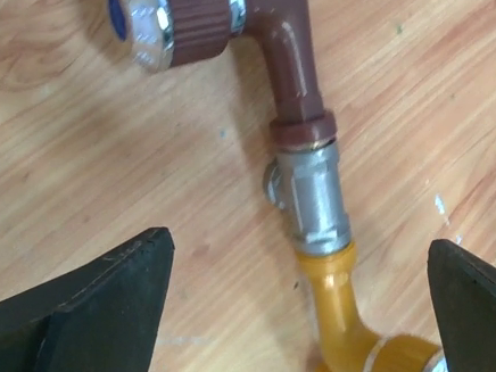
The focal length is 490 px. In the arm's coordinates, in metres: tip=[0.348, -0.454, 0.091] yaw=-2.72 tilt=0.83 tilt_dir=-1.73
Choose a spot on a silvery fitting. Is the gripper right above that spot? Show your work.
Silvery fitting: at (316, 201)
Spot straight below the gripper: (214, 192)
Offset right in the picture ~ 0.033 m
Offset up in the picture ~ 0.000 m
Picture right, in the arm's axes = (cos(yaw), sin(yaw)) = (cos(-2.72), sin(-2.72)) = (-0.912, -0.409)
Picture up, in the arm's axes = (-sin(yaw), cos(yaw)) = (0.409, -0.912)
Move = offset right * picture right + offset up * picture up = 0.033 * (-0.912, -0.409) + 0.000 * (0.409, -0.912) = (-0.030, -0.013) m
Target = tip + move = (0.348, -0.454) + (-0.030, -0.013) = (0.318, -0.467) m
Length of the move = sqrt((-0.030)**2 + (-0.013)**2) = 0.033 m
Lined up (within 0.02 m)? 0.033 >= 0.02, so no
